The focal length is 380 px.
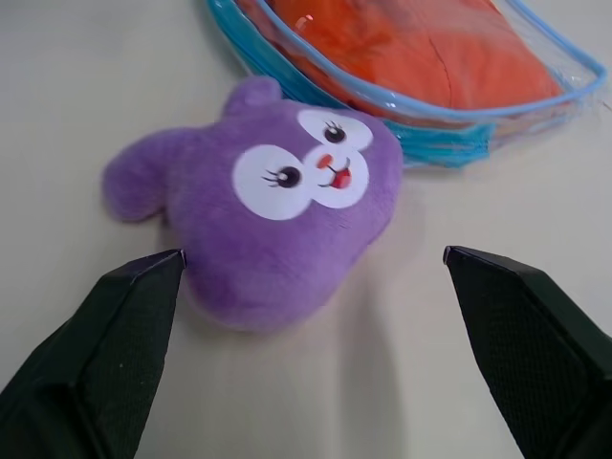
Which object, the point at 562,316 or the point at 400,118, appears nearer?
the point at 562,316

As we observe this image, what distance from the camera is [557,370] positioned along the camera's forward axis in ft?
0.20

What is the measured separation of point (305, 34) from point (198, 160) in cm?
9.3

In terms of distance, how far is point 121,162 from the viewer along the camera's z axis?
12.8 cm

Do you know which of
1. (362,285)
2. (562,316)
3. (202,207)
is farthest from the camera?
(362,285)

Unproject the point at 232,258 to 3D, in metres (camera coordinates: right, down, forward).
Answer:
(-0.019, 0.008, 0.102)

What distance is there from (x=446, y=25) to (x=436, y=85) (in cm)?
5.4

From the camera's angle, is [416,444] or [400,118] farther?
[400,118]

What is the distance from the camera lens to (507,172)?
6.92 inches

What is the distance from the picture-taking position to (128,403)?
2.62 inches

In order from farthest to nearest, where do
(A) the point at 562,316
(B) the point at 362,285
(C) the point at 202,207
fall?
(B) the point at 362,285, (C) the point at 202,207, (A) the point at 562,316

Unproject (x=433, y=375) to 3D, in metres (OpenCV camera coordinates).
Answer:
(0.042, 0.046, 0.120)

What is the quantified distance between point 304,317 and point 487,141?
0.12 m

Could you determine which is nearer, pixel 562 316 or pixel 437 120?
pixel 562 316

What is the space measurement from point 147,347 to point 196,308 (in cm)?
3.9

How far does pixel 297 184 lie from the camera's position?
0.11m

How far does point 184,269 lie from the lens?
4.31 inches

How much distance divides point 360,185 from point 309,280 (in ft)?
0.11

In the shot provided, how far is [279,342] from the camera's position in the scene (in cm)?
11.8

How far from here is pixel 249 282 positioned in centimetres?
10.2

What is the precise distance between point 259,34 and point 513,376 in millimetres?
160

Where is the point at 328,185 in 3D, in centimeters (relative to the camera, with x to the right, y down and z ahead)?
(0.8, -1.3, 11.0)

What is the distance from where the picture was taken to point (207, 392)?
0.343ft
